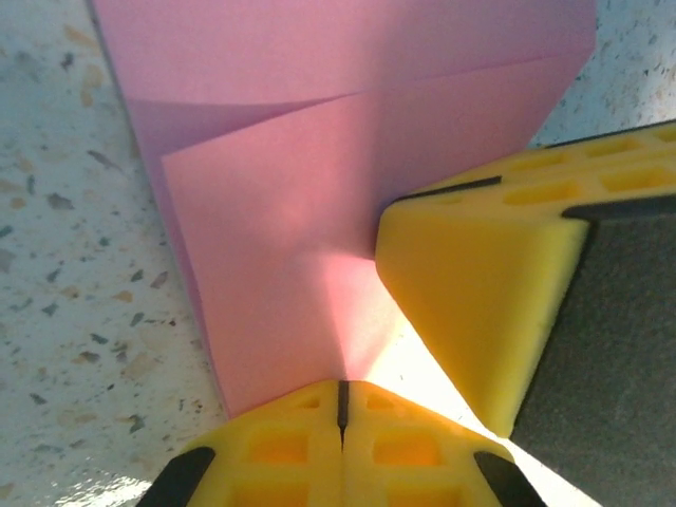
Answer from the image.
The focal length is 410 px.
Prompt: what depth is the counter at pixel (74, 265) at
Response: ~56 millimeters

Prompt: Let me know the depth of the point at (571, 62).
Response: ~96 millimeters

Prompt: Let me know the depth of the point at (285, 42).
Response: ~60 millimeters

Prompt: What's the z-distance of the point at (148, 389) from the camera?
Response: ~69 millimeters

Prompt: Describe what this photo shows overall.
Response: A pink sheet of paper, partly folded over itself, lies on a pale speckled surface. Yellow gripper fingers with dark pads reach in from the bottom and right edges. Bright light falls on part of the paper and the surface near the fingers.

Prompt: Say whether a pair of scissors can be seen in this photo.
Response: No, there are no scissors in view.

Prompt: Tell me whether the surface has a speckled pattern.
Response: Yes, the pale surface is dotted with grey and tan flecks.

